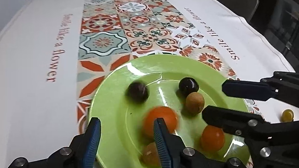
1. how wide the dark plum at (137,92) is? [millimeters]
I'd estimate 30 mm.
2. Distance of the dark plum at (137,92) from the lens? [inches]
Around 7.9 in.
